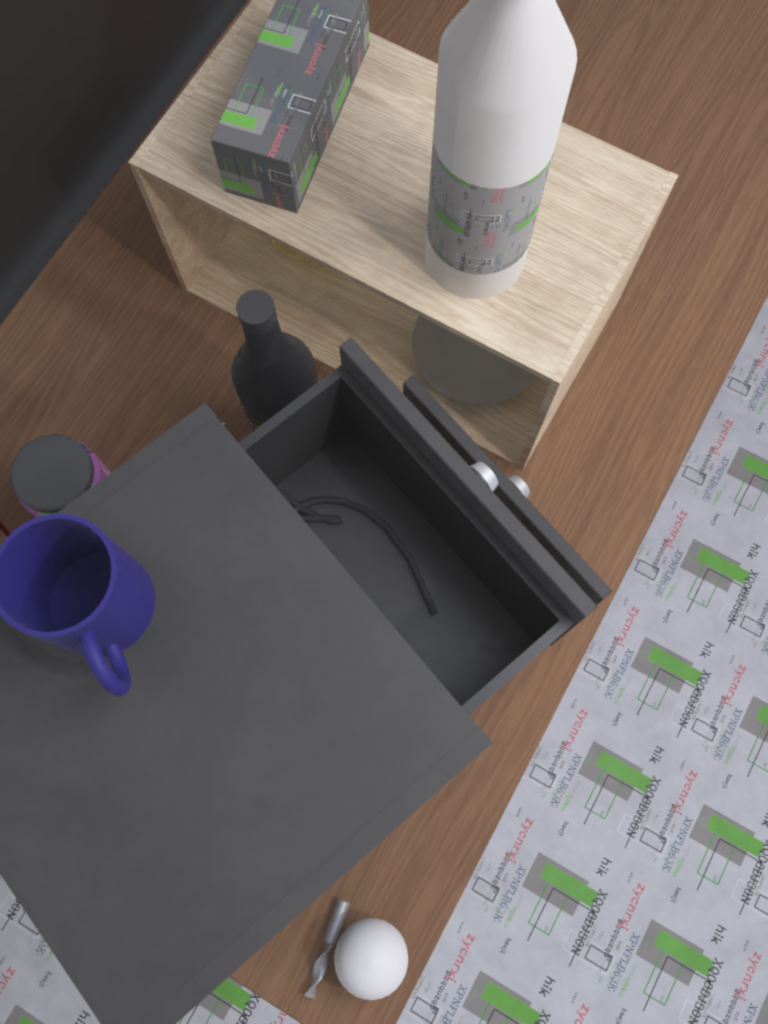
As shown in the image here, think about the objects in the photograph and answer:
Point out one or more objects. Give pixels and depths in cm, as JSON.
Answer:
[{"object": "ball", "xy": [371, 959], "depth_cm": 79.8}, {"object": "mug", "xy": [70, 586], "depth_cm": 61.5}]

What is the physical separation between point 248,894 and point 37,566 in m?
0.244

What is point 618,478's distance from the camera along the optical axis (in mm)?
989

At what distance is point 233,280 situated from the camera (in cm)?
105.0

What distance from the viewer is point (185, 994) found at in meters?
0.548

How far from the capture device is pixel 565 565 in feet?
2.671

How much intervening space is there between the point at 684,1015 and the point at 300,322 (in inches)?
51.96

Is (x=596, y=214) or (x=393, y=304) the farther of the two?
(x=393, y=304)

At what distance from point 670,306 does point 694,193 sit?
15.5 centimetres

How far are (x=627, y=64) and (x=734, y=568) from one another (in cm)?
97.7

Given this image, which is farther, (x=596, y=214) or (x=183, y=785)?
(x=596, y=214)

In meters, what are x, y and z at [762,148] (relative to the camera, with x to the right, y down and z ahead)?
(0.457, -0.439, 1.105)

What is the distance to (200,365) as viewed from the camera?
3.377 ft

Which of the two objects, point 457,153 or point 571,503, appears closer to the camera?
point 457,153

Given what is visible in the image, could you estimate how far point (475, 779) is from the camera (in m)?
0.903

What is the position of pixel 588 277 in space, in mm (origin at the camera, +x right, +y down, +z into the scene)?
(179, -205, 799)

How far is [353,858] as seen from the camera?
569 millimetres

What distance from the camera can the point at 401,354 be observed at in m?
1.023
